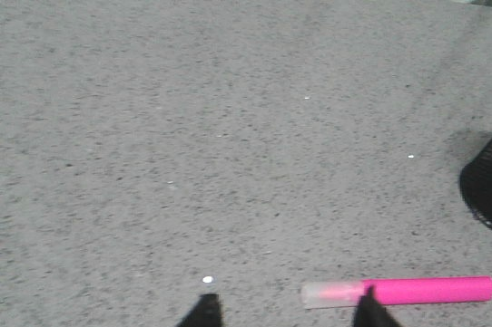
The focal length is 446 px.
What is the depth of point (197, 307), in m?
0.10
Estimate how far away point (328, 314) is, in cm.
26.2
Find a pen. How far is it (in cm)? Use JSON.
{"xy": [400, 292], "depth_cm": 26.9}
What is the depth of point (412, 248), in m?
0.31
